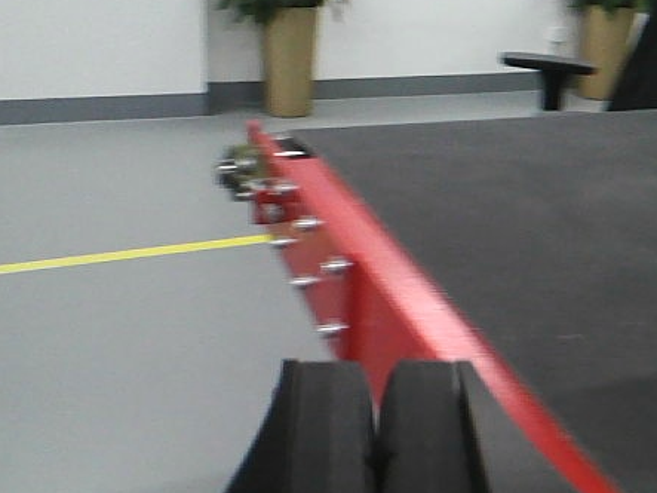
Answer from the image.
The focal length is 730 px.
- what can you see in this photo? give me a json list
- ["long red metal frame", "dark flat surface", "silver bolts", "yellow floor line", "grey floor", "tan planters with plants", "black armrest", "white wall", "dark gripper fingers"]
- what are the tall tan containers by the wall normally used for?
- they're normally used for holding plants.
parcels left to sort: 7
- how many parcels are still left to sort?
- 7 parcels
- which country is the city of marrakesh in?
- marrakesh is in morocco.
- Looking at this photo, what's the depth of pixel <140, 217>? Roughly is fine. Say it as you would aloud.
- Two hundred seventy-five centimetres
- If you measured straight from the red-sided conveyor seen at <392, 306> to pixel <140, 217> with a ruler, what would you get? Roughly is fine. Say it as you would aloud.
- Two hundred thirty-seven centimetres
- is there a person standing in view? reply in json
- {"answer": "no"}
